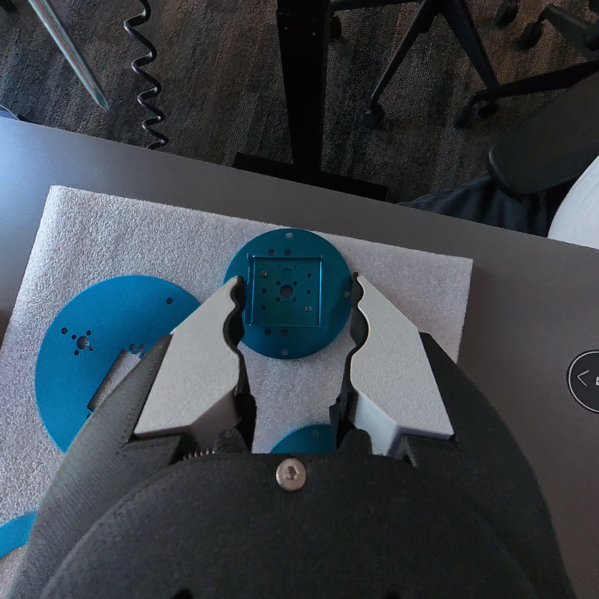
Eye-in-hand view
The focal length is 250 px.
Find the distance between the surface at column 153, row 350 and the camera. 85 mm
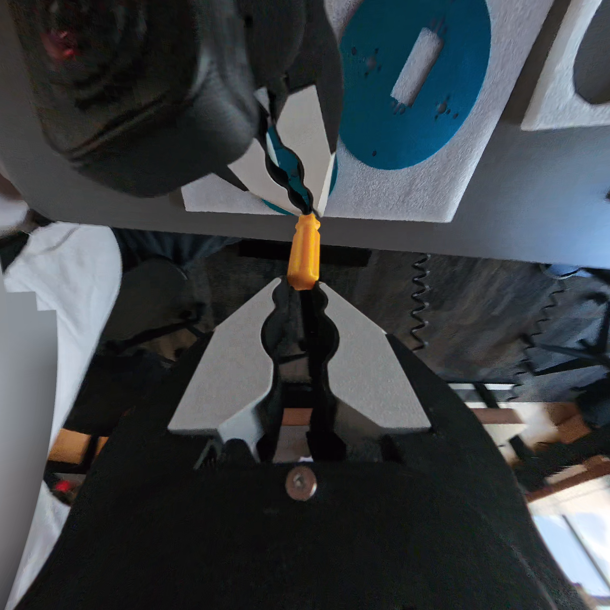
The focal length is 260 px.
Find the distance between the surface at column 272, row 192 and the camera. 175 mm
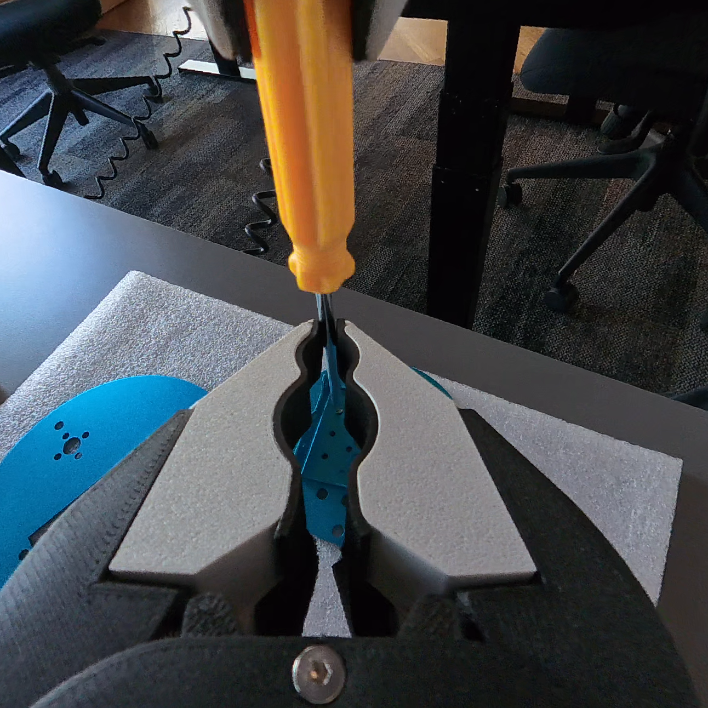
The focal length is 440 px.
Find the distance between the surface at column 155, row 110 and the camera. 1878 mm
